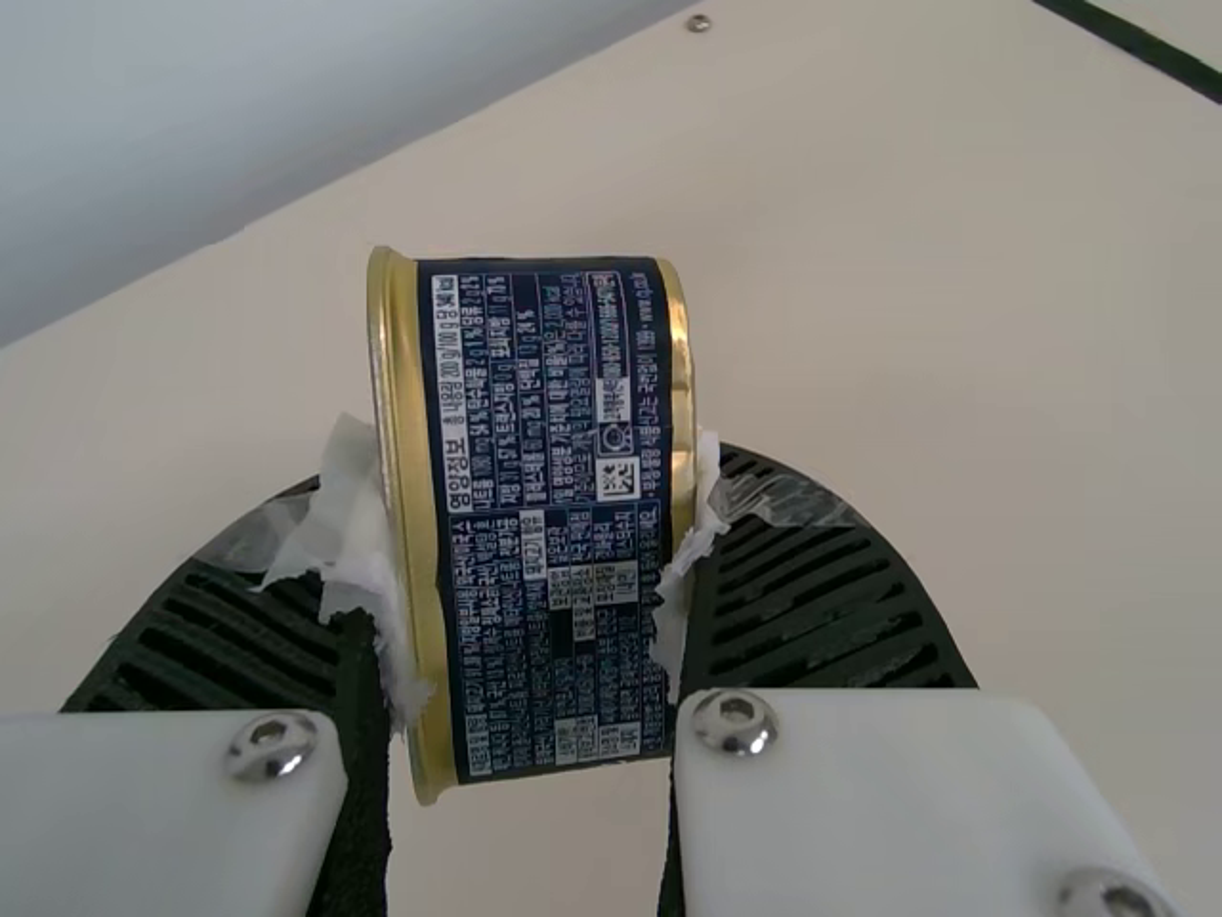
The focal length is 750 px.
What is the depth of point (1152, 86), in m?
0.388
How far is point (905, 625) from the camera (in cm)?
9.0
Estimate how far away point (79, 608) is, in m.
0.296
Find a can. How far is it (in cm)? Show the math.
Position in the image: (537, 396)
Edges: (521, 259), (571, 767)
Size in pixels = sqrt((571 - 521)^2 + (767 - 259)^2) = 510 px
Actual size ≈ 7.9 cm
Distance from the camera = focal length * actual size / size in pixels = 750 * 7.9 / 510 = 11.6 cm
